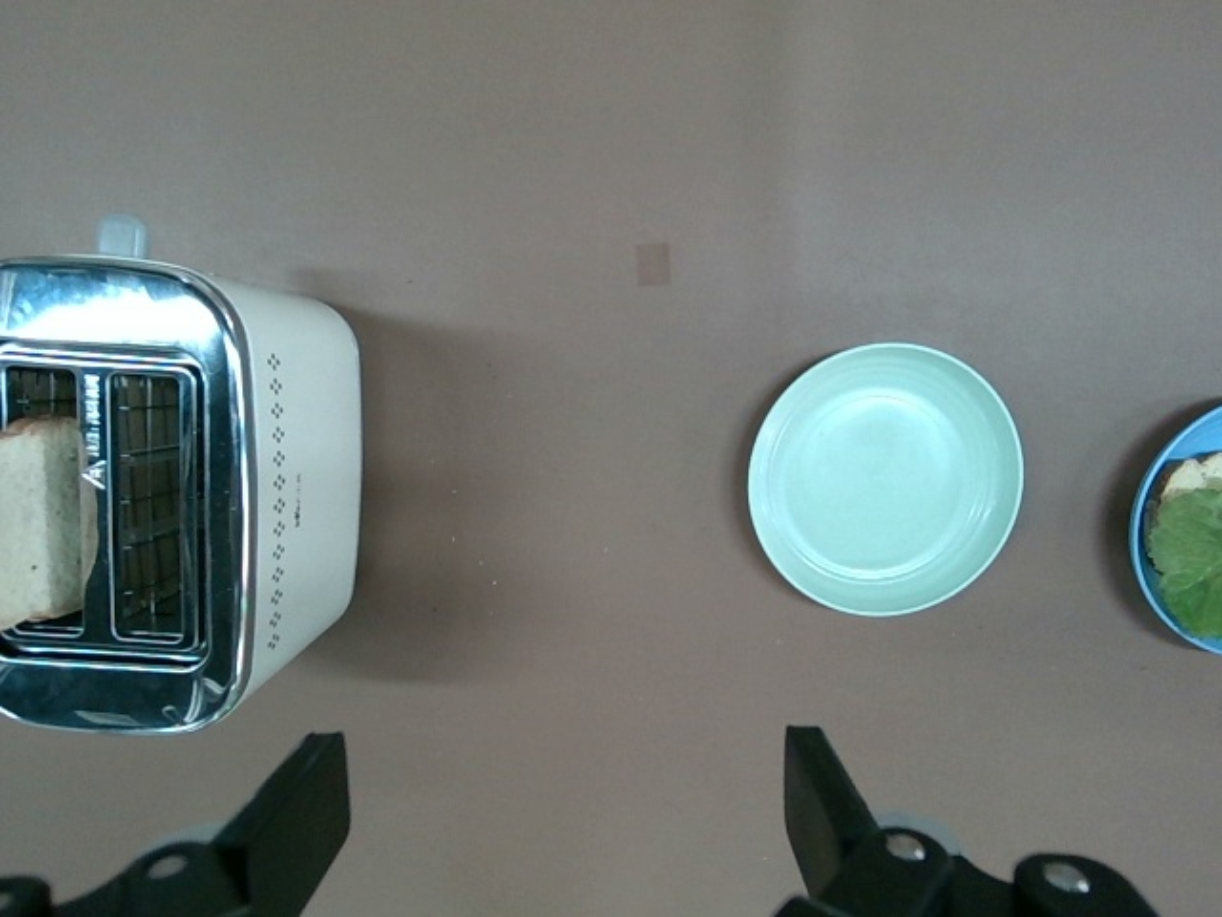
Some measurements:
[request] To slide the blue plate @ x=1190, y=438 away from the centre of the photo, which side of it should I push, right or left?
A: left
B: right
[reply] A: left
[request] Taking x to grow rightward, would the offset dx = x_object - x_centre for the mint-green plate @ x=884, y=478 be negative or positive?
A: positive
B: negative
[reply] A: positive
